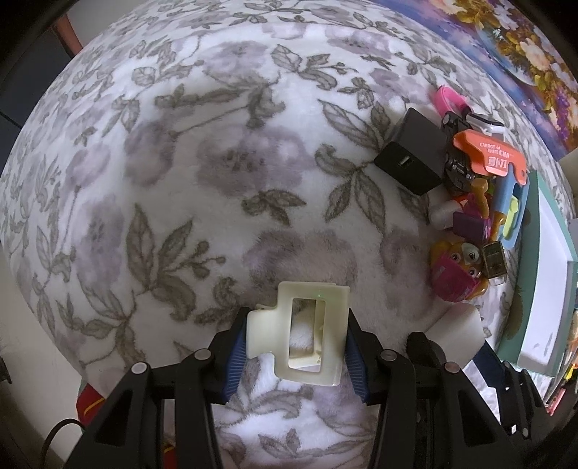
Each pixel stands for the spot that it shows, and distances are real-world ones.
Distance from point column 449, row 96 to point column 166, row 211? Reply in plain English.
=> They're about 11.4 in apart.
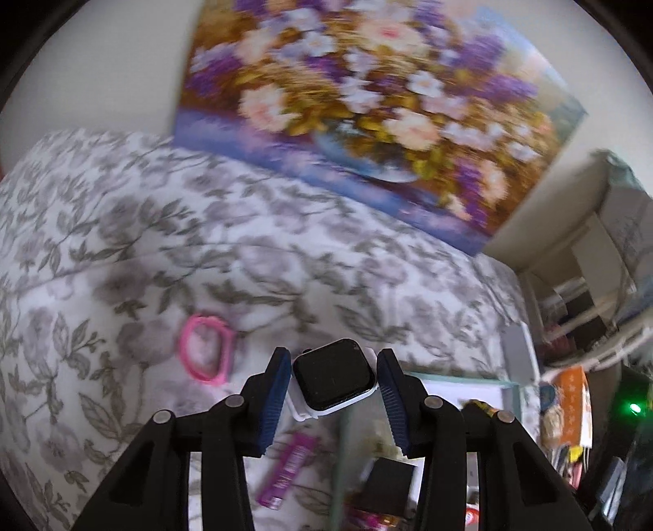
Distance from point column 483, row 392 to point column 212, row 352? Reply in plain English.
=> They're about 13.9 in apart.
